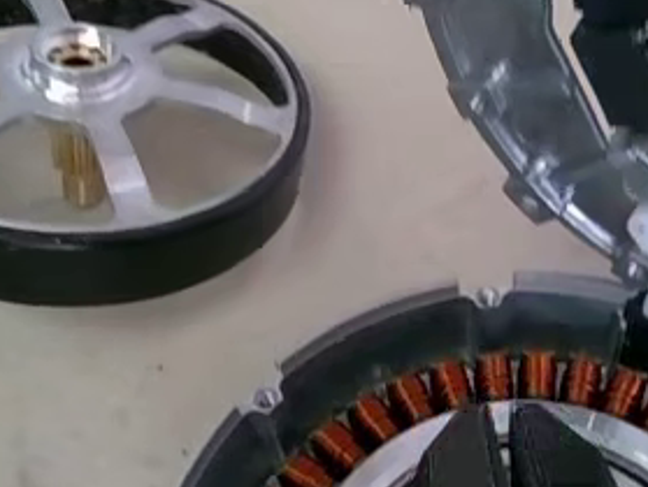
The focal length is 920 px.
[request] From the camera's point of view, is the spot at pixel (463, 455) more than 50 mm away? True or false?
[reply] True.
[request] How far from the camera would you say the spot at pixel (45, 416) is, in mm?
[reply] About 151 mm from the camera.
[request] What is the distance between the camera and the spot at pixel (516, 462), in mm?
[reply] It's 83 mm away.
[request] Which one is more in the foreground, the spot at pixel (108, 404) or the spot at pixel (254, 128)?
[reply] the spot at pixel (108, 404)
